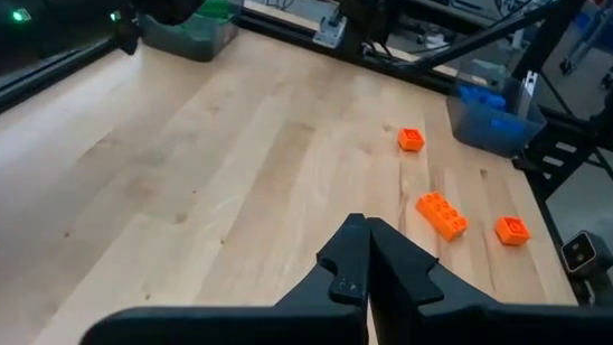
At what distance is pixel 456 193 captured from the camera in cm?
53.3

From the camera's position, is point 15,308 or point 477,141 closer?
point 15,308

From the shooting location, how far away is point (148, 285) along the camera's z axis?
1.081ft

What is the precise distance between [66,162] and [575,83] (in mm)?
3997

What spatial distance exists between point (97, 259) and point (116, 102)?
25.6 centimetres

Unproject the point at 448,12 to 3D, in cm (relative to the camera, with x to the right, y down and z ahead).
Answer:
(45.5, -51.1, 113.1)

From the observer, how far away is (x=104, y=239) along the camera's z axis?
354 millimetres

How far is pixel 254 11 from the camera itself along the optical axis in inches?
33.12

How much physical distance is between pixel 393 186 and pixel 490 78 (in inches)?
16.16

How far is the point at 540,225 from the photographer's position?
20.41 inches

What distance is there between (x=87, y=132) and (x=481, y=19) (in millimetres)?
1144

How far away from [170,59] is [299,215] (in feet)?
1.26

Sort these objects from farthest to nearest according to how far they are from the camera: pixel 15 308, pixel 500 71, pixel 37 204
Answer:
pixel 500 71
pixel 37 204
pixel 15 308

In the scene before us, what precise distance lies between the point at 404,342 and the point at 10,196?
42.8 centimetres

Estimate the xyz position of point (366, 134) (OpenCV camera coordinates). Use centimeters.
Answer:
(10.0, -6.2, 59.3)

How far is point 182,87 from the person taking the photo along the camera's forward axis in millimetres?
575

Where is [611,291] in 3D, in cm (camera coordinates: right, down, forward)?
(37.0, 14.5, 41.0)

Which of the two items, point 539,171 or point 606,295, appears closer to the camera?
point 606,295

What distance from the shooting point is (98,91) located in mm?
521

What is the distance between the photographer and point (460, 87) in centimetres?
71.7

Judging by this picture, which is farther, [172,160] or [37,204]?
[172,160]

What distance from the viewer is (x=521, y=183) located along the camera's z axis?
0.59m

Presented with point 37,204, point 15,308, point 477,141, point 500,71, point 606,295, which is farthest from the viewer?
point 500,71
